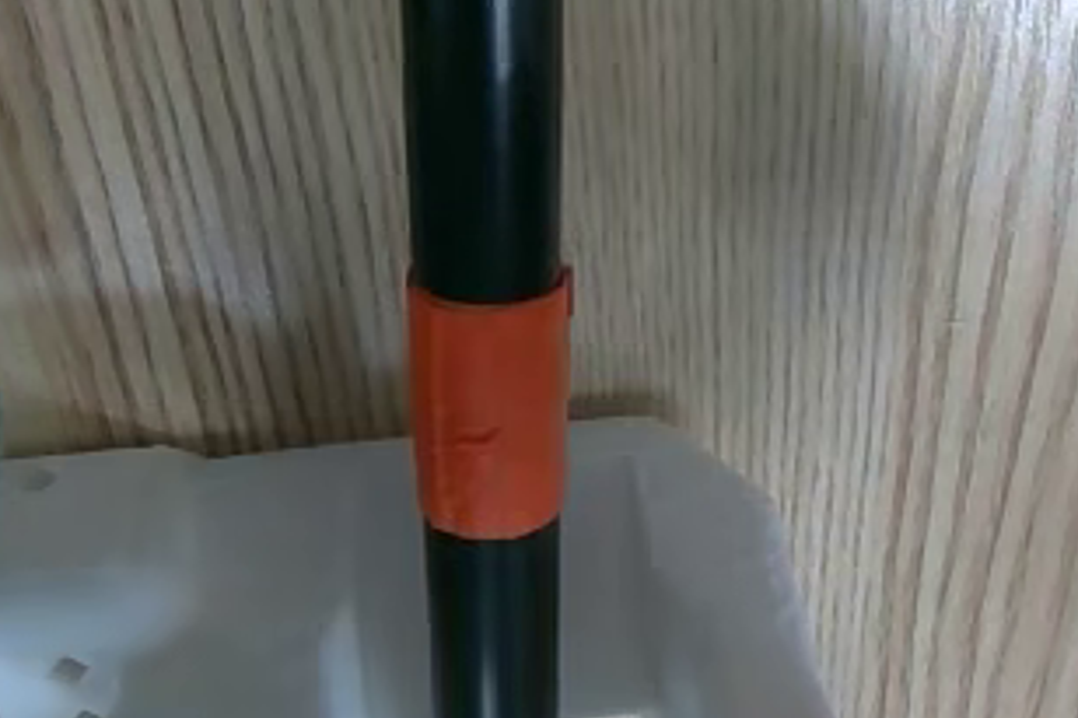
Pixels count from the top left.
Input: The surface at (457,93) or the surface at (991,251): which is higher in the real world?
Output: surface at (457,93)
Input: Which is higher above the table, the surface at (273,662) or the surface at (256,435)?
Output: surface at (273,662)
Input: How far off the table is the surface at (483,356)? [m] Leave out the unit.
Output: 0.038
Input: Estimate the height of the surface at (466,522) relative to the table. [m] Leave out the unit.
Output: 0.039
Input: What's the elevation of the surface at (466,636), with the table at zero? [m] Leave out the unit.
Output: 0.040
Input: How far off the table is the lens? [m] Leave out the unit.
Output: 0.116
